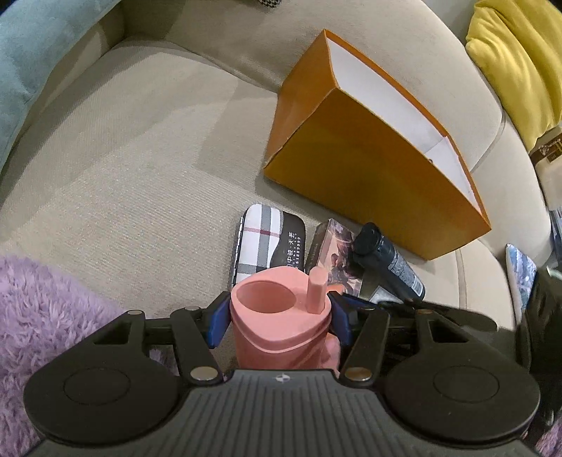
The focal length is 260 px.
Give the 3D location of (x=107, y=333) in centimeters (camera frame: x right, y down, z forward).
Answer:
(-6.0, 3.2, 7.3)

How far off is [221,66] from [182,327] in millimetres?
354

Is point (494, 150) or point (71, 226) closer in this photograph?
point (71, 226)

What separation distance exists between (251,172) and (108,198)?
5.36 inches

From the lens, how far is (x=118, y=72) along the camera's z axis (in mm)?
213

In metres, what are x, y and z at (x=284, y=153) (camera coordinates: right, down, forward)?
(0.003, -0.073, 0.218)

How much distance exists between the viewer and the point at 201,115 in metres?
0.247

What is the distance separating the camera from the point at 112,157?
0.186 metres

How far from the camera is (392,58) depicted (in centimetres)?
30.0

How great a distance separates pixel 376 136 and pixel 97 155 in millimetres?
232

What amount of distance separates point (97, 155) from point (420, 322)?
9.90 inches

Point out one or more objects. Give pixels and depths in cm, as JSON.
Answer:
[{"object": "pink cup", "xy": [281, 323], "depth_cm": 11.9}, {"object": "sofa cushion", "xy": [123, 169], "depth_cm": 18.9}]

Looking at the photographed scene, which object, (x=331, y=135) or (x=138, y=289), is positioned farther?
(x=331, y=135)

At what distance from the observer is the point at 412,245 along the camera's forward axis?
1.031 ft

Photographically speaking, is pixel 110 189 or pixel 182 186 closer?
pixel 110 189

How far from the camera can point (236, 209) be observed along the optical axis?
0.748ft

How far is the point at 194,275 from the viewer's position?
19.1 centimetres

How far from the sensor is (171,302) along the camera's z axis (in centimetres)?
17.6
